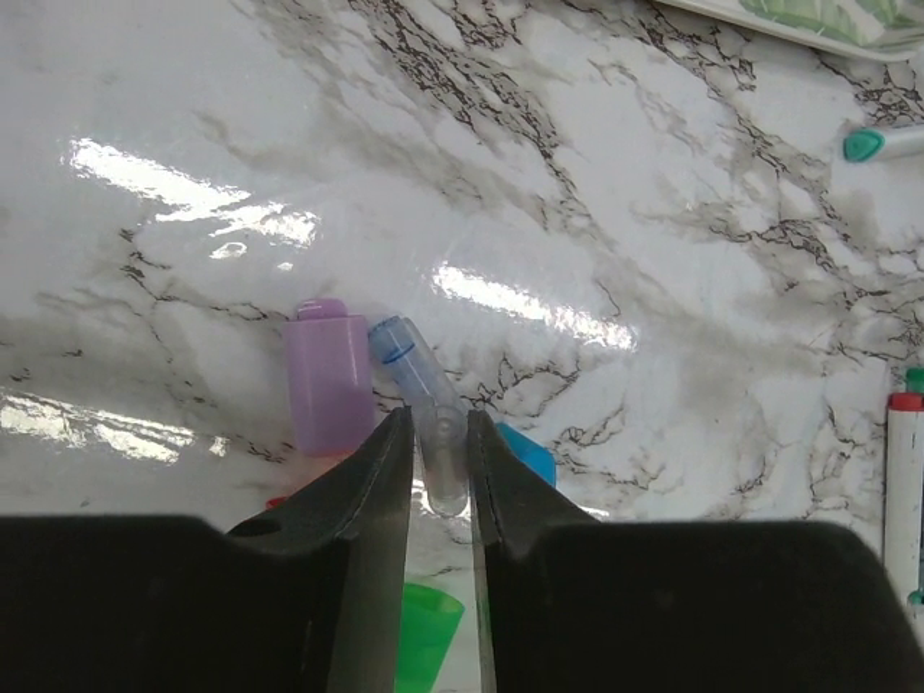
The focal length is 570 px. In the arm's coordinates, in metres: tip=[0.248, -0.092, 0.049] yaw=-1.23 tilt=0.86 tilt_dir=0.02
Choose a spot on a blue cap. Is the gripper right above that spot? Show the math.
Blue cap: at (534, 451)
Going straight down, the gripper lands at: (413, 406)
Gap right in the image ≈ 0.032 m
Gap up in the image ≈ -0.012 m
Image right, in the arm's axes = (cos(yaw), sin(yaw)) = (cos(-1.23), sin(-1.23)) = (0.334, -0.942)
Image up, in the arm's axes = (-sin(yaw), cos(yaw)) = (0.942, 0.334)
Move = gap right * image right + gap up * image up = 0.032 * (0.334, -0.942) + (-0.012) * (0.942, 0.334) = (-0.001, -0.034) m
New position = tip + move = (0.248, -0.092) + (-0.001, -0.034) = (0.247, -0.126) m
Distance to move = sqrt((-0.001)^2 + (-0.034)^2) = 0.034 m
Lined up (within 0.02 m)? 0.034 >= 0.02, so no
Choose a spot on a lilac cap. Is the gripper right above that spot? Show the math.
Lilac cap: at (332, 400)
Going straight down, the gripper lands at: (413, 406)
Gap right in the image ≈ -0.026 m
Gap up in the image ≈ 0.005 m
Image right, in the arm's axes = (cos(yaw), sin(yaw)) = (cos(-1.23), sin(-1.23)) = (0.334, -0.942)
Image up, in the arm's axes = (-sin(yaw), cos(yaw)) = (0.942, 0.334)
Move = gap right * image right + gap up * image up = -0.026 * (0.334, -0.942) + 0.005 * (0.942, 0.334) = (-0.004, 0.026) m
New position = tip + move = (0.248, -0.092) + (-0.004, 0.026) = (0.244, -0.066) m
Distance to move = sqrt((-0.004)^2 + 0.026^2) = 0.026 m
Lined up (within 0.02 m)? 0.026 >= 0.02, so no
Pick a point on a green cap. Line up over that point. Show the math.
Green cap: at (430, 614)
Going straight down, the gripper lands at: (413, 406)
Gap right in the image ≈ 0.005 m
Gap up in the image ≈ -0.067 m
Image right, in the arm's axes = (cos(yaw), sin(yaw)) = (cos(-1.23), sin(-1.23)) = (0.334, -0.942)
Image up, in the arm's axes = (-sin(yaw), cos(yaw)) = (0.942, 0.334)
Move = gap right * image right + gap up * image up = 0.005 * (0.334, -0.942) + (-0.067) * (0.942, 0.334) = (-0.061, -0.027) m
New position = tip + move = (0.248, -0.092) + (-0.061, -0.027) = (0.187, -0.119) m
Distance to move = sqrt((-0.061)^2 + (-0.027)^2) = 0.067 m
Lined up before the move (within 0.02 m)? 0.067 >= 0.02, so no
